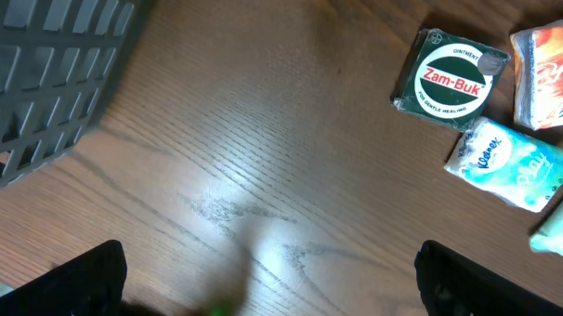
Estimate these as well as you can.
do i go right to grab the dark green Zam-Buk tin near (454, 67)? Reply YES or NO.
YES
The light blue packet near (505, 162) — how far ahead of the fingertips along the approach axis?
13.5 centimeters
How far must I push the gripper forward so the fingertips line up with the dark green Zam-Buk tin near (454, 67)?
16.1 centimeters
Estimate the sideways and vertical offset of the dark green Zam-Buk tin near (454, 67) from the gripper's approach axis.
14.2 centimeters to the right, then 3.0 centimeters up
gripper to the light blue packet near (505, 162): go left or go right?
right
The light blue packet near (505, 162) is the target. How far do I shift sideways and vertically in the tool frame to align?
18.6 centimeters to the right, then 3.7 centimeters down
